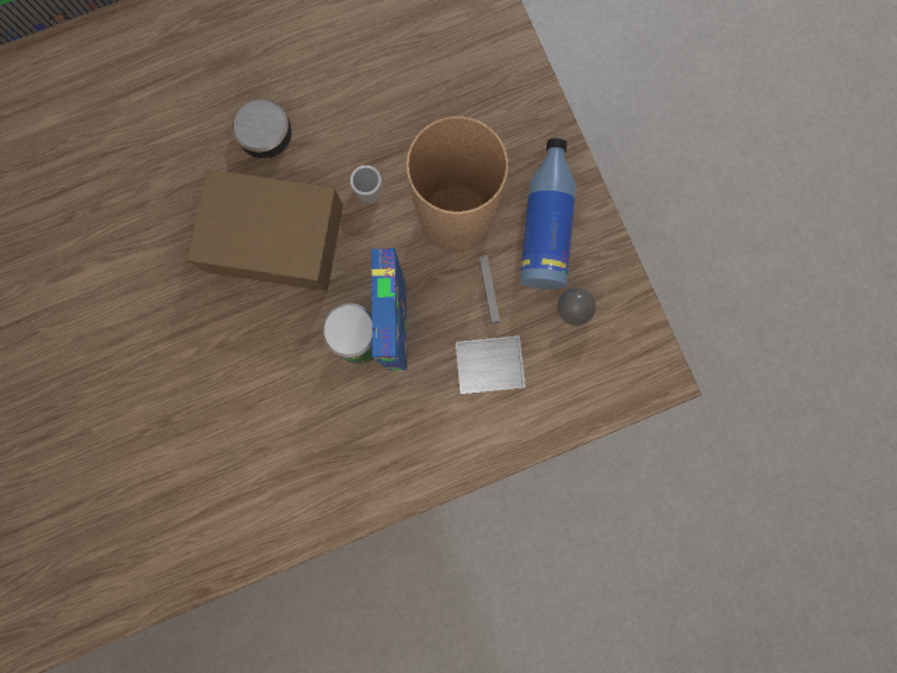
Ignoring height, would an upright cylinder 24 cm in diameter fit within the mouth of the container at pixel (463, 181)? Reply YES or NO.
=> NO
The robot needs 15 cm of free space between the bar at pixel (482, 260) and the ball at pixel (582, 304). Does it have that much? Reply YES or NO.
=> NO
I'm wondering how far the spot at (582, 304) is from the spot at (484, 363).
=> 17 cm
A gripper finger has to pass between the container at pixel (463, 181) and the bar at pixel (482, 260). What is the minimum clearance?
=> 2 cm
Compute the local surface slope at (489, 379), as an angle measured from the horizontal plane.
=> 0°
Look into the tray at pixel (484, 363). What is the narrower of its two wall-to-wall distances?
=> 7 cm
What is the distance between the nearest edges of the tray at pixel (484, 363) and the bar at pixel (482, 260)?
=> 2 cm
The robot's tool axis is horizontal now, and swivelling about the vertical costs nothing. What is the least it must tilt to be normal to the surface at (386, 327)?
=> 90°
